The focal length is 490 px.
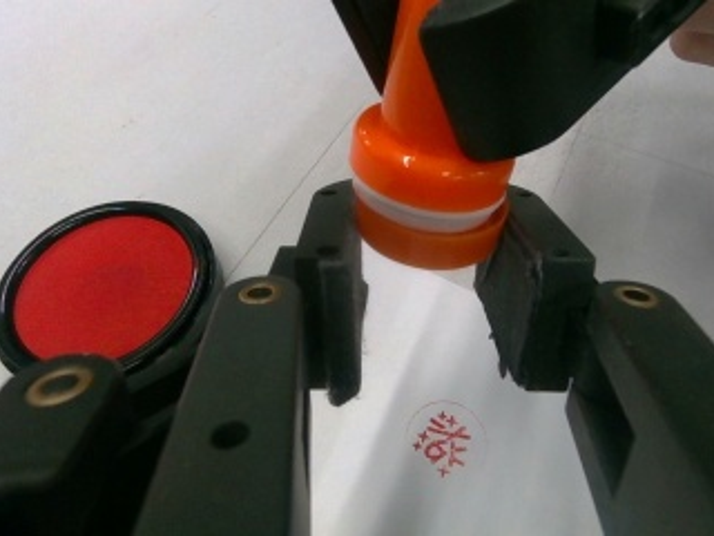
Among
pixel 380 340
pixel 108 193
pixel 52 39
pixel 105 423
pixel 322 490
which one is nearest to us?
pixel 105 423

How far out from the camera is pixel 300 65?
23.7 centimetres

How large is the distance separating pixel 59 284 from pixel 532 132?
0.513ft

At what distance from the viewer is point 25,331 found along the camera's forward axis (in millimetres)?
153

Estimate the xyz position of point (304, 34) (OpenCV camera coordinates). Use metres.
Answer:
(-0.027, -0.120, 0.251)

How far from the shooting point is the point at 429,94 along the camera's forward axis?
0.067 metres

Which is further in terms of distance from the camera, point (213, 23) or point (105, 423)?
point (213, 23)

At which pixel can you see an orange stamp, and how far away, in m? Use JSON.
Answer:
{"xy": [429, 190], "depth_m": 0.077}

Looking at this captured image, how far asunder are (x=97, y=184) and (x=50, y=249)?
0.042 m

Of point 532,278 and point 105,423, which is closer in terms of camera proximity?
point 105,423

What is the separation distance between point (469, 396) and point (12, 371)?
5.32 inches

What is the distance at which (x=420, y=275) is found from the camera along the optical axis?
0.559ft

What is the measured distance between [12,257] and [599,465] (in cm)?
20.0

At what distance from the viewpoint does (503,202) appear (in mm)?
87

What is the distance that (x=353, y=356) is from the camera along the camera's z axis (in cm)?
8.0

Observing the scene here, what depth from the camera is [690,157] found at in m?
0.195

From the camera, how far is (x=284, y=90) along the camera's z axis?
0.228m

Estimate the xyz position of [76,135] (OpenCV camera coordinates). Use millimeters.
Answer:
(-121, -58, 217)
